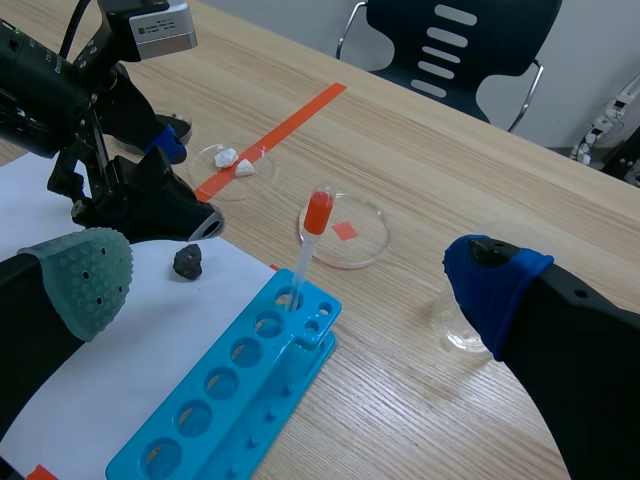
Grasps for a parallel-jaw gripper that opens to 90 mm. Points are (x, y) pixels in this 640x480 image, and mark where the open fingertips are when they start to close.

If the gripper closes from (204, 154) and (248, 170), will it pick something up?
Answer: No

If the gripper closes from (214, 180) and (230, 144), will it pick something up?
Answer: Yes

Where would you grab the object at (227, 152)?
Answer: [[205, 177], [244, 148]]

